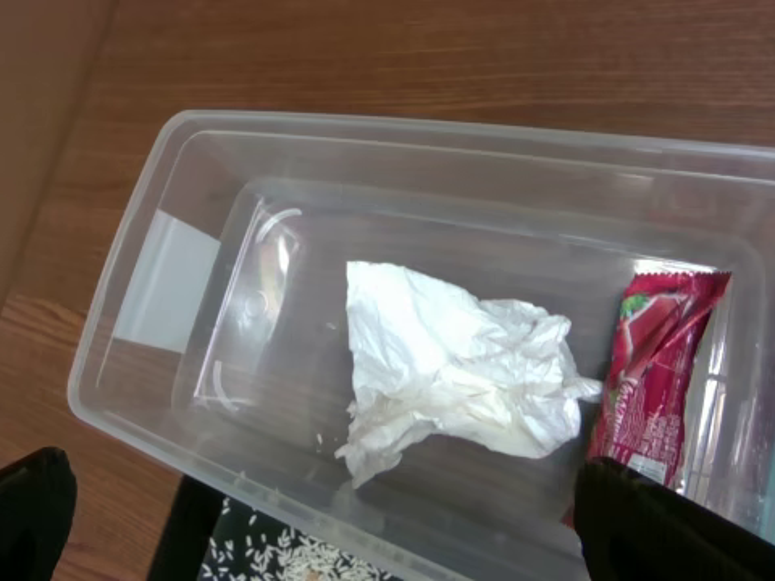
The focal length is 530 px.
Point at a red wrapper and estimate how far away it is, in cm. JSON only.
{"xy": [669, 304], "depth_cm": 25.3}
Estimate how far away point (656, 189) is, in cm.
22.1
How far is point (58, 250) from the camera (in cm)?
48.8
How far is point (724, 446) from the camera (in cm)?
24.3
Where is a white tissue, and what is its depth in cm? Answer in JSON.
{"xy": [464, 373], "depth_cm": 27.1}
